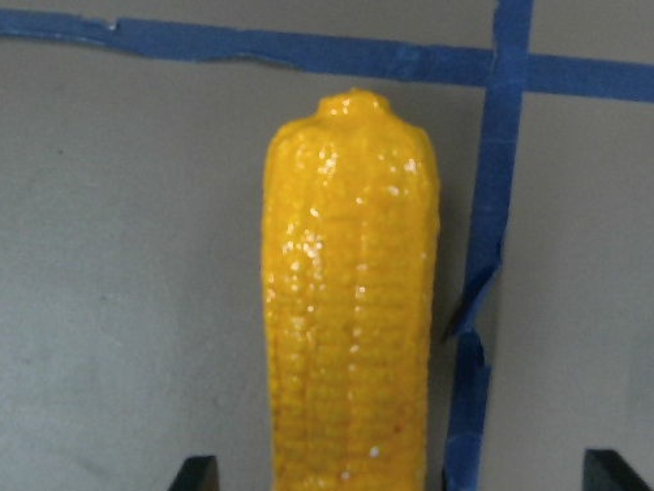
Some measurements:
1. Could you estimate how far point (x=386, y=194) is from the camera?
about 12 cm
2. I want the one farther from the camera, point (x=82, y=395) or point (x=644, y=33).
point (x=82, y=395)
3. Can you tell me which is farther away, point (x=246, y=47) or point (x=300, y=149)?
point (x=246, y=47)
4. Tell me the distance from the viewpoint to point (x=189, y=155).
about 17 cm
